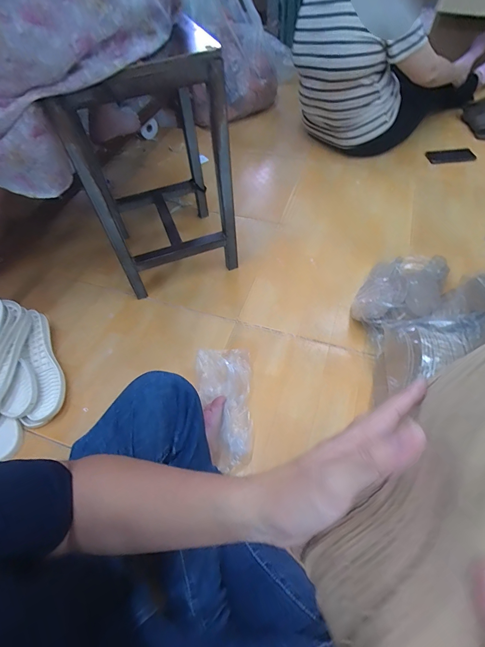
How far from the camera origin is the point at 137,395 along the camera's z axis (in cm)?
49.2

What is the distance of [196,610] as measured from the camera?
442 mm

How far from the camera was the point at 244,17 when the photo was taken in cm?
143.1

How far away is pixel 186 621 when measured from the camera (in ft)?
1.431

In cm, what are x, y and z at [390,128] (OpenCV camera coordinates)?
(54.3, -71.4, 120.6)

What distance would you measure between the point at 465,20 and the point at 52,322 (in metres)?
2.139

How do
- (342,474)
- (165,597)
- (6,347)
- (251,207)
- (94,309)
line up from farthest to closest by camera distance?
1. (251,207)
2. (94,309)
3. (6,347)
4. (165,597)
5. (342,474)

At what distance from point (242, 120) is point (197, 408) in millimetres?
1465

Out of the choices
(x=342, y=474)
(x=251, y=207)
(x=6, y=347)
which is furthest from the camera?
(x=251, y=207)

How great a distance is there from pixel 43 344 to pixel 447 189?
131.3 cm

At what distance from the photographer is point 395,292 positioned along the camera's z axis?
775 millimetres

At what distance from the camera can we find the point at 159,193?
97.0 cm

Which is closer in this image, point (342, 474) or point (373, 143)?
point (342, 474)

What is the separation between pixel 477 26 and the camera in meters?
1.491

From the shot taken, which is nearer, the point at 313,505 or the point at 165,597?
the point at 313,505

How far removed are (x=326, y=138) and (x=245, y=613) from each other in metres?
1.395

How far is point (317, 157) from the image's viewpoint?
1.247m

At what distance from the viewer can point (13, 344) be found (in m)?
0.740

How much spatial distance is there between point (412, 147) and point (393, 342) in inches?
40.95

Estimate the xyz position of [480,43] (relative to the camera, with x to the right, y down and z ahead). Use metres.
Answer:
(1.089, -1.280, 1.509)

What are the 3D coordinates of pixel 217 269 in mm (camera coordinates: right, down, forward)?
(-71, -155, 951)

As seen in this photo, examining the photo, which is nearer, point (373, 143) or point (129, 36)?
point (129, 36)

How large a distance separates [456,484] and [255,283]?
75.3 centimetres
